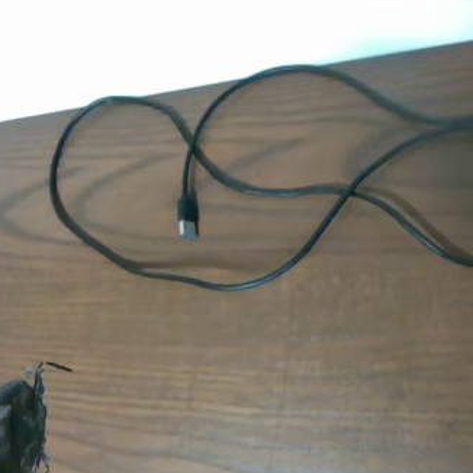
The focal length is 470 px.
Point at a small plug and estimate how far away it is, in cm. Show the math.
Position in the image: (187, 209)
Opposite edges: (187, 198), (187, 238)
Apparent size = 238 - 198 = 40 px
Physical size ≈ 3.3 cm
Depth = focal length · physical size / apparent size = 470 · 3.3 / 40 = 38.8 cm
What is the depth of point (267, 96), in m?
0.387
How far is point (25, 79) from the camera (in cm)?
41.1
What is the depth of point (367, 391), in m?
0.298
